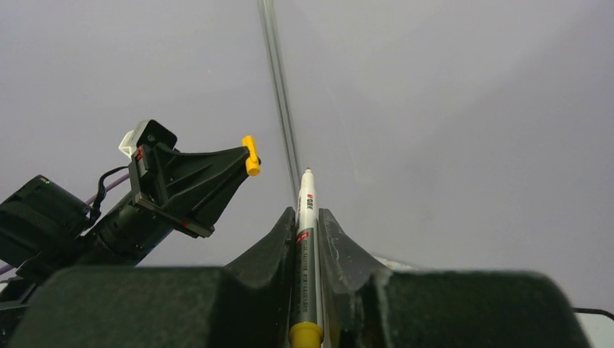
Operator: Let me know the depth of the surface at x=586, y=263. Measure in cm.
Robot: 57.7 cm
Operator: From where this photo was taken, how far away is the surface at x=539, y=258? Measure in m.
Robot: 0.628 m
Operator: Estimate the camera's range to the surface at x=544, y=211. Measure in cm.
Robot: 59.5 cm
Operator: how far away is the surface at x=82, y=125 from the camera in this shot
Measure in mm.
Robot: 615 mm
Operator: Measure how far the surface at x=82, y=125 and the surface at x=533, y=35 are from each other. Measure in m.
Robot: 0.849 m
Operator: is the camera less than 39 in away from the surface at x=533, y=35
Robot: Yes
